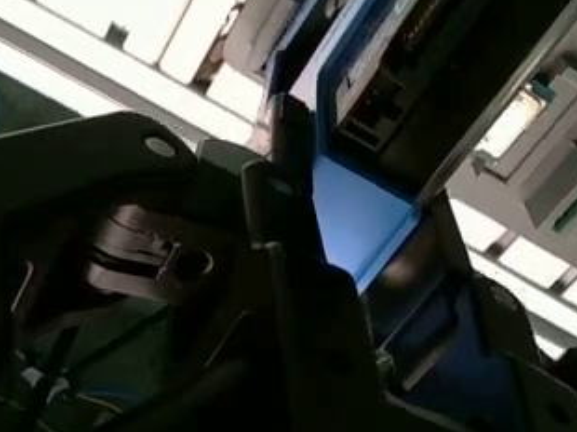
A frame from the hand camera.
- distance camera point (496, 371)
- 0.102 meters, roughly.
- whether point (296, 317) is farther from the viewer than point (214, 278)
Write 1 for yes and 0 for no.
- 0
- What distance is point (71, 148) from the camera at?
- About 0.101 meters.
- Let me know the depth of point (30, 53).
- That's 0.316 meters.
